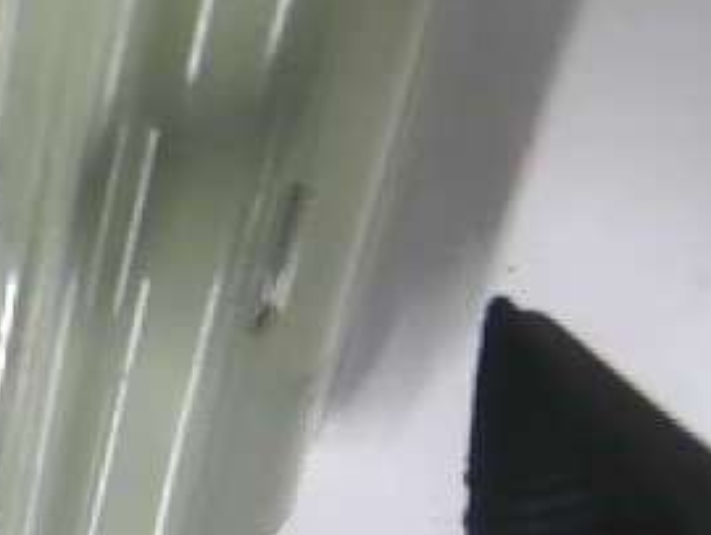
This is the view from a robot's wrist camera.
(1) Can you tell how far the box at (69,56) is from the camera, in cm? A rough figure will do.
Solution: 14 cm
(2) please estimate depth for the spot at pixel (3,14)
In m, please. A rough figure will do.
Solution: 0.14 m
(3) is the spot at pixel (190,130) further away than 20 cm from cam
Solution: no
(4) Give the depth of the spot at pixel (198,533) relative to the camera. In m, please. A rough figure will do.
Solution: 0.16 m
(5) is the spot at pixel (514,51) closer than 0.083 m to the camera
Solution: no
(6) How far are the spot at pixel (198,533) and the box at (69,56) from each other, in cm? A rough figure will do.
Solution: 6 cm
